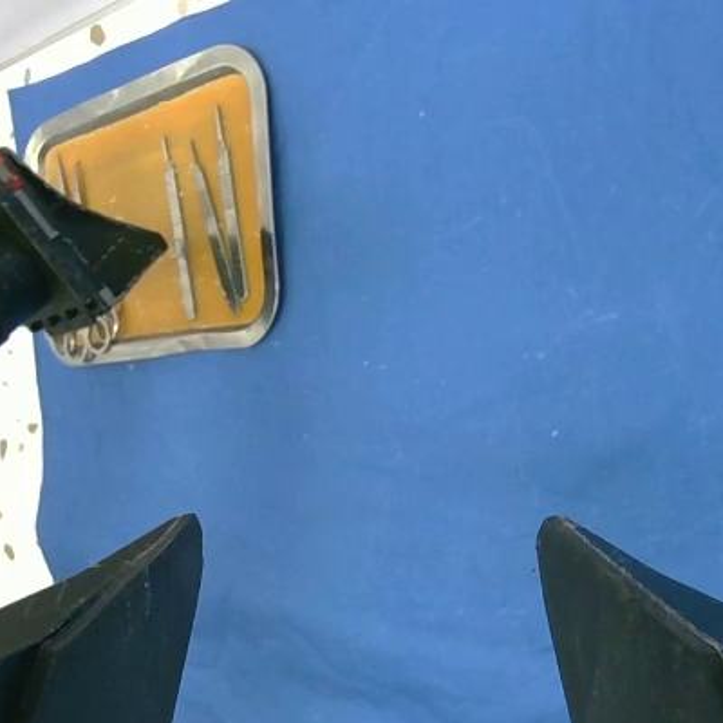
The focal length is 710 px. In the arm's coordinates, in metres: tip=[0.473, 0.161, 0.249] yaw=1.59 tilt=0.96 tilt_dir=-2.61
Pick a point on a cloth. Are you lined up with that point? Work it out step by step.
Cloth: pixel (611, 262)
Spot straight below the gripper: (646, 451)
Error right in the image: about -0.017 m
Error up in the image: about 0.088 m
Image right, in the arm's axes = (cos(yaw), sin(yaw)) = (cos(1.59), sin(1.59)) = (-0.019, 1.000)
Image up, in the arm's axes = (-sin(yaw), cos(yaw)) = (-1.000, -0.019)
Move = error right * image right + error up * image up = -0.017 * (-0.019, 1.000) + 0.088 * (-1.000, -0.019) = (-0.088, -0.019) m
New position = tip + move = (0.473, 0.161) + (-0.088, -0.019) = (0.385, 0.142) m
Distance to move = sqrt((-0.088)^2 + (-0.019)^2) = 0.090 m
Lined up (within 0.02 m)? 0.090 >= 0.02, so no
